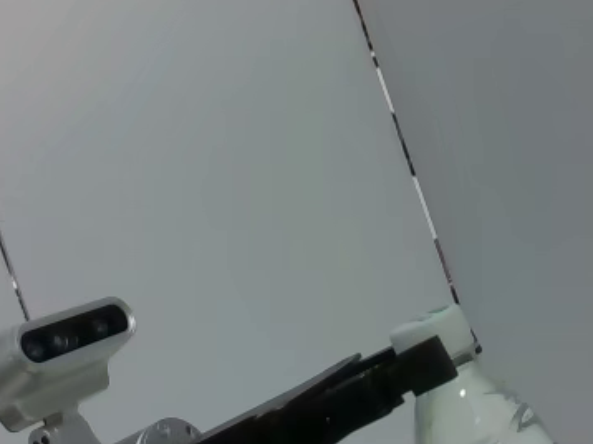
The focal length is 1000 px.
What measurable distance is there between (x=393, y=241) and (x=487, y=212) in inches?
4.65

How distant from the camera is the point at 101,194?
91.2 cm

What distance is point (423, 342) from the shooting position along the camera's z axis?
1.394ft

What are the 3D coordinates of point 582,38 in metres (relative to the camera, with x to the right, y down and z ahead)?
(0.211, -0.135, 0.740)

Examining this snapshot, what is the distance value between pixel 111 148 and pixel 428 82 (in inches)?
11.78

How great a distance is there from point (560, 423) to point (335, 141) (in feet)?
1.128

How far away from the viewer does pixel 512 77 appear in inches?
32.51

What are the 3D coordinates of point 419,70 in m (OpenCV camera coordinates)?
(0.117, -0.144, 0.951)

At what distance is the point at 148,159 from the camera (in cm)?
93.0

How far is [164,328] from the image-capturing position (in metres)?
0.916

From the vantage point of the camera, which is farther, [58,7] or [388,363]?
[58,7]

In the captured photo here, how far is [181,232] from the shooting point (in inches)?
36.66

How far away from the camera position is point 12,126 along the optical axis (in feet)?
2.940

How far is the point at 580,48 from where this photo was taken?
2.443 ft

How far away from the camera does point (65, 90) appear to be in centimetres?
91.5

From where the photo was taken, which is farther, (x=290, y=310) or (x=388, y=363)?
(x=290, y=310)

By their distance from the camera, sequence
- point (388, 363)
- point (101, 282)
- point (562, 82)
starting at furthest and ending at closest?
1. point (101, 282)
2. point (562, 82)
3. point (388, 363)

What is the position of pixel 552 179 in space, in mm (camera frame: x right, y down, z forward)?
(210, -35, 817)

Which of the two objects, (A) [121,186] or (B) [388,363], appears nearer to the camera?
(B) [388,363]

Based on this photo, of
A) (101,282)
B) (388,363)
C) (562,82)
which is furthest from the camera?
(101,282)

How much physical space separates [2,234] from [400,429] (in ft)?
1.368

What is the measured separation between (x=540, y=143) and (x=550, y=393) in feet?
0.795

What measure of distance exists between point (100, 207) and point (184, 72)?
15.3 centimetres
